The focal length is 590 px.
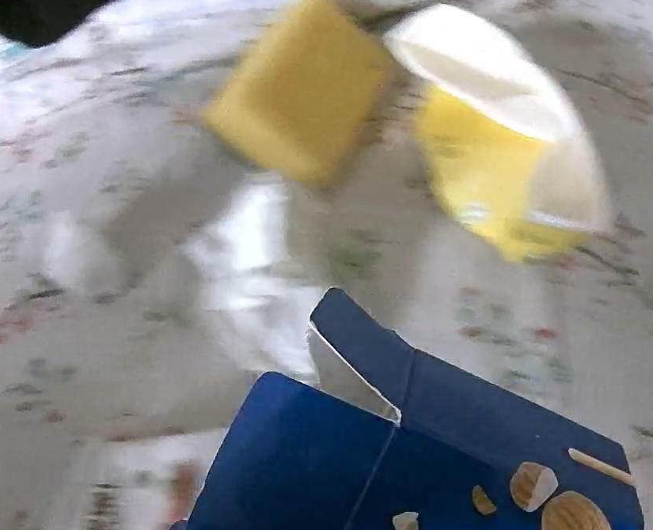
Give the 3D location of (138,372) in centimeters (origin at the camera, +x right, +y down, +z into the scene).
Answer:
(-8.2, 4.4, 24.4)

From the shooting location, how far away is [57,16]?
1.201 feet

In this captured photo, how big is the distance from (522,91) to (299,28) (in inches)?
4.09

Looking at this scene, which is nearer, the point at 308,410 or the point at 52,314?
the point at 308,410

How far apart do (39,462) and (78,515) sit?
3.5 centimetres

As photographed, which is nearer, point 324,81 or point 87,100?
point 324,81

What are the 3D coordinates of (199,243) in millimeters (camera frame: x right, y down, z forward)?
(-60, -11, 276)

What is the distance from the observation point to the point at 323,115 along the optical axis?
0.862 feet

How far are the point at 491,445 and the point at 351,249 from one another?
0.185 metres

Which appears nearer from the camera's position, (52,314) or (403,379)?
(403,379)

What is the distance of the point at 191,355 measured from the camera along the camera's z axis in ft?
0.799

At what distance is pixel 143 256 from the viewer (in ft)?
0.915

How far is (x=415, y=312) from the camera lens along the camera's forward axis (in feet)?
0.768

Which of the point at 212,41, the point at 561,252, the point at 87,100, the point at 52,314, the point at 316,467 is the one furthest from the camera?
the point at 87,100

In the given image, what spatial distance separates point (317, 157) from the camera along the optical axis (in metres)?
0.259

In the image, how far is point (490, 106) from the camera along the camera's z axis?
0.796ft

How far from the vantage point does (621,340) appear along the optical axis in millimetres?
214

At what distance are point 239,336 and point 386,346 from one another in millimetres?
160

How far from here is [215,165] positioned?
0.981ft

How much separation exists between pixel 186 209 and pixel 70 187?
8.8cm

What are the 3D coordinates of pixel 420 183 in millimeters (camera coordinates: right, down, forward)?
(43, -38, 269)

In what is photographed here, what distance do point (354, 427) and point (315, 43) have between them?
0.226m

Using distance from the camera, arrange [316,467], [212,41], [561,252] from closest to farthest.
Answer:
[316,467] < [561,252] < [212,41]
